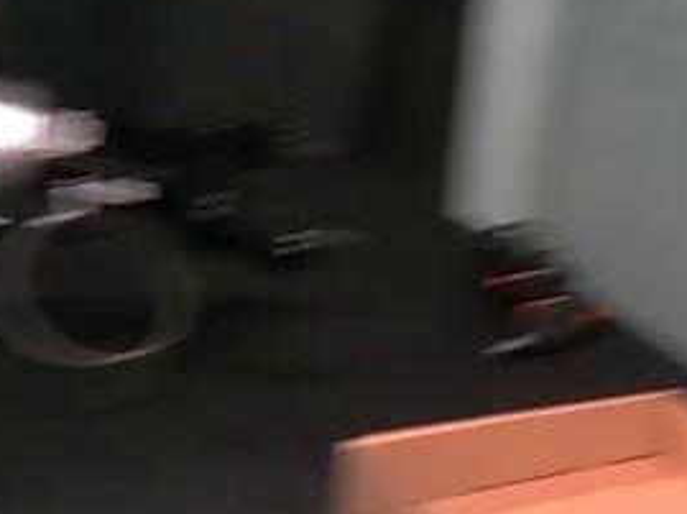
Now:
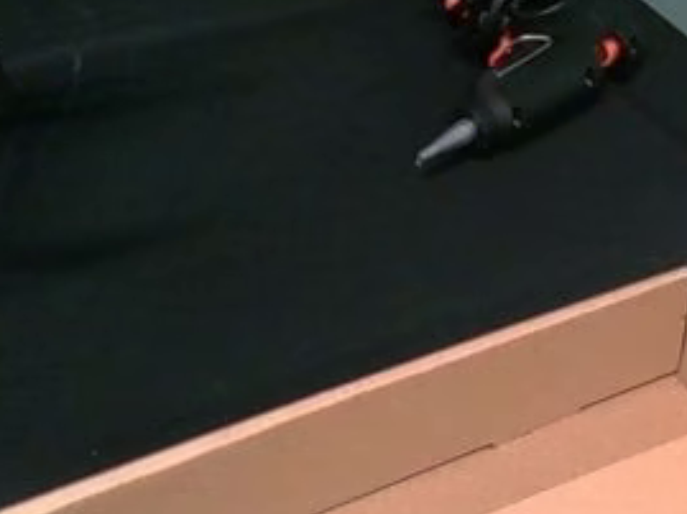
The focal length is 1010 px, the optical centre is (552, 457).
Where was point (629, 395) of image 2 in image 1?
[638, 461]
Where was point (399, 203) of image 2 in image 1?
[486, 373]
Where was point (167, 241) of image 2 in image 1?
[358, 375]
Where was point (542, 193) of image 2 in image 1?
[566, 376]
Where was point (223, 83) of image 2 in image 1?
[363, 308]
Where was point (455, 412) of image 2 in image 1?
[561, 444]
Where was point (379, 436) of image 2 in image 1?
[526, 447]
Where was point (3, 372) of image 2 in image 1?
[287, 420]
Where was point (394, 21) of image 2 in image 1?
[456, 291]
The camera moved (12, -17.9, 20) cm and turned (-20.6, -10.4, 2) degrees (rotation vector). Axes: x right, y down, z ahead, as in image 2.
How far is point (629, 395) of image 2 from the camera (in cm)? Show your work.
In image 1: (638, 461)
Lens distortion: small
Without the rotation = (638, 461) rotated by (20.6, 10.4, -2) degrees = (836, 67)
Shift in y = 67 - 395 = -328 px
Pixels from centre = 67 - 457 = -390 px
Depth = (focal length * move down - pixels from centre * move ahead) / shift = (1010 * (-17.9) - (-390) * 20) / (-328) = (-18079 - (-7800)) / (-328) = -10279 / (-328) = 31.3 cm
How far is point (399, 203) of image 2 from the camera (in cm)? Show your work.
In image 1: (486, 373)
Lens distortion: small
Without the rotation = (486, 373) rotated by (20.6, 10.4, -2) degrees = (665, -25)
Shift in x = 665 - 399 = 266 px
Pixels from centre = 665 - 552 = 113 px
Depth = (focal length * move right - pixels from centre * move ahead) / shift = (1010 * 12 - 113 * 20) / 266 = (12120 - 2260) / 266 = 9860 / 266 = 37.1 cm
